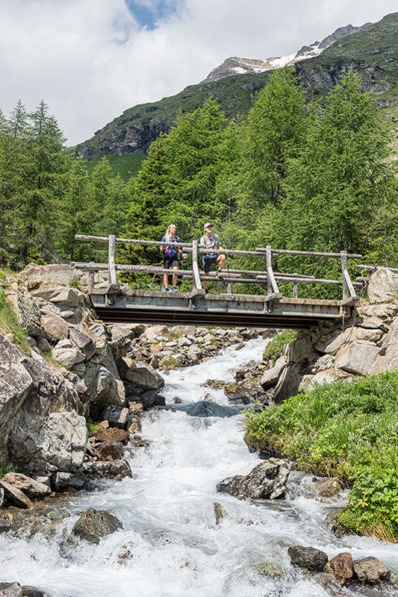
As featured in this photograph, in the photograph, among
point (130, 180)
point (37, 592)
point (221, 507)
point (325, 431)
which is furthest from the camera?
point (130, 180)

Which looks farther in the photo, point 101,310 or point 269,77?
point 269,77

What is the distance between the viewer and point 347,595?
6.26 m

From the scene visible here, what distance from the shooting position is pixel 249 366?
79.4 ft

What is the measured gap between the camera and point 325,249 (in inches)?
808

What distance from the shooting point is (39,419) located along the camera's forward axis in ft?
32.9

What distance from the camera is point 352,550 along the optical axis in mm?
7508

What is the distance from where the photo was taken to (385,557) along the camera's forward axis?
7.19m

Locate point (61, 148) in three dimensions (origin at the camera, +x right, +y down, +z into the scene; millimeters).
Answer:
(-8941, -9792, 31266)

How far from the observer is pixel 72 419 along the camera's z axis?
34.9ft

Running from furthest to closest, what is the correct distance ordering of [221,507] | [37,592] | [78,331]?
[78,331], [221,507], [37,592]

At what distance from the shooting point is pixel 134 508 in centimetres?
900

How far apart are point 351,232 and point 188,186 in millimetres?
14054

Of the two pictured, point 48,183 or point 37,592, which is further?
point 48,183

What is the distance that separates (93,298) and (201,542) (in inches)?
339

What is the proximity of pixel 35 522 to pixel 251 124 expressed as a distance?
25.8m

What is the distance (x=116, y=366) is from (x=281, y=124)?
17488 millimetres

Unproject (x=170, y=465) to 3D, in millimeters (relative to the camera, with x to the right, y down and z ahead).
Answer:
(-725, 4266, 12281)

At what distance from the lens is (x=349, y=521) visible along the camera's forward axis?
810cm

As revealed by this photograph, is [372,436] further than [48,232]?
No

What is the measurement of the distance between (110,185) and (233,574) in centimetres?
5172

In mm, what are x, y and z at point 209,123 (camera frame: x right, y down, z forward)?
(748, -12528, 34375)

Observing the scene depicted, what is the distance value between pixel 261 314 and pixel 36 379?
778 cm
